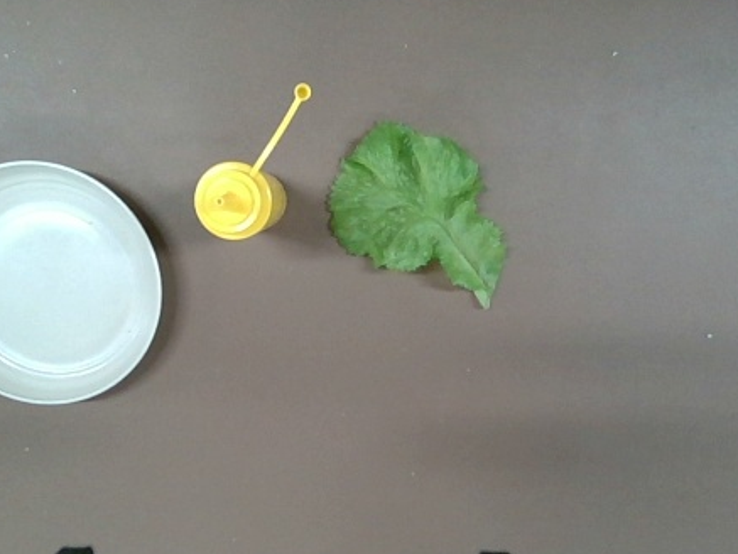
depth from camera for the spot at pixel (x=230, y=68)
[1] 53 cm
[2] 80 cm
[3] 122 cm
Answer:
[1] 53 cm
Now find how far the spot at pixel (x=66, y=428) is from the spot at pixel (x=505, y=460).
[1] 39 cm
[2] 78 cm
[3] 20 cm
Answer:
[1] 39 cm
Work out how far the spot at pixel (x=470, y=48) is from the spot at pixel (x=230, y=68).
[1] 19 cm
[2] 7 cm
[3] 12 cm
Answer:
[1] 19 cm
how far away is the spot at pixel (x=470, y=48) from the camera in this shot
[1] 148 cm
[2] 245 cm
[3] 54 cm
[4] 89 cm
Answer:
[3] 54 cm
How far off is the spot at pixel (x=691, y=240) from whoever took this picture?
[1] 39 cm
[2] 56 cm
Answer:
[2] 56 cm
